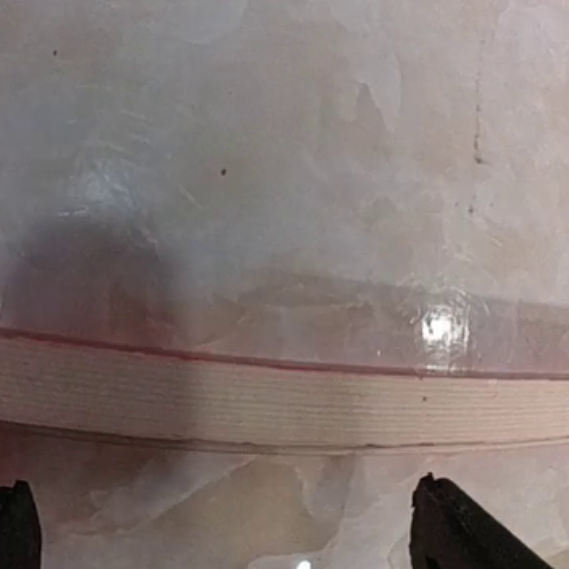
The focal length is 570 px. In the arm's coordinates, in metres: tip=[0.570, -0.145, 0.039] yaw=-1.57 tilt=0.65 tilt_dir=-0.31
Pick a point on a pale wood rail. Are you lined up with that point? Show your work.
Pale wood rail: at (263, 400)
Where the gripper would land if lowered vertically: (196, 481)
Error right in the image: about 0.010 m
Error up in the image: about 0.020 m
Image right, in the arm's axes = (cos(yaw), sin(yaw)) = (cos(-1.57), sin(-1.57)) = (0.001, -1.000)
Image up, in the arm's axes = (-sin(yaw), cos(yaw)) = (1.000, 0.001)
Move = error right * image right + error up * image up = 0.010 * (0.001, -1.000) + 0.020 * (1.000, 0.001) = (0.020, -0.010) m
Target = tip + move = (0.570, -0.145) + (0.020, -0.010) = (0.590, -0.155) m
Distance to move = sqrt(0.020^2 + (-0.010)^2) = 0.022 m
Lined up (within 0.02 m)? 0.022 >= 0.02, so no
